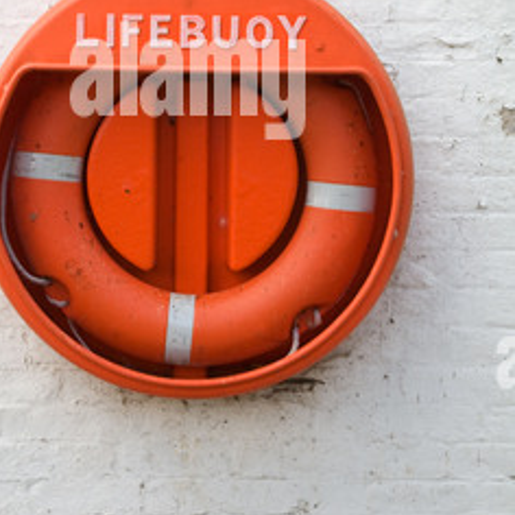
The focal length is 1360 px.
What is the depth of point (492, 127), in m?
3.014
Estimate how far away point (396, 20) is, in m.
3.014
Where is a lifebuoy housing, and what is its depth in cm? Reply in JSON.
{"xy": [193, 186], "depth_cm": 289.8}
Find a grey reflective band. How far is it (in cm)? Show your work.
Pixel: (46, 166)
Opposite edges: (14, 164), (81, 169)
Apparent size = sqrt((81 - 14)^2 + (169 - 164)^2) = 67 px
Actual size ≈ 14.3 cm
Depth = focal length * actual size / apparent size = 1360 * 14.3 / 67 = 290.3 cm
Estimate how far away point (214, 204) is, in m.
2.914
